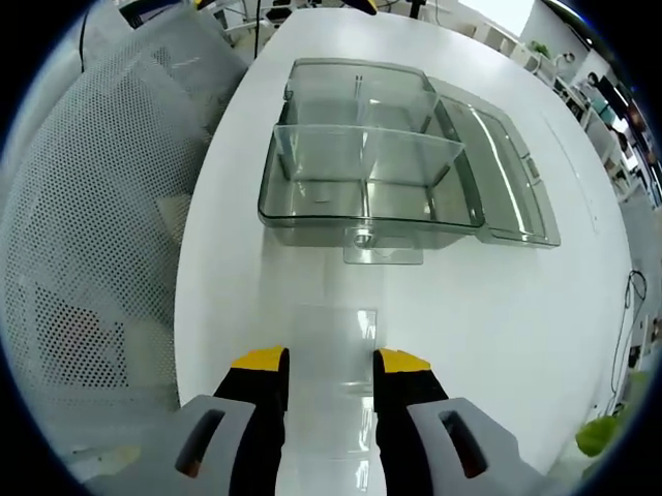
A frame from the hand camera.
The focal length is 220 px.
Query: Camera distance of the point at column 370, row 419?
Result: 10.7 cm
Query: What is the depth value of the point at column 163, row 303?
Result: 12.6 cm
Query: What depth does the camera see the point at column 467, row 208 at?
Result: 10.7 cm
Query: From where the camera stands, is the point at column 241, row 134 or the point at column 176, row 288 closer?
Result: the point at column 176, row 288
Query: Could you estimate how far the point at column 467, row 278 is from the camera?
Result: 13.2 cm
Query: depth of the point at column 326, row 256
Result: 13.4 cm
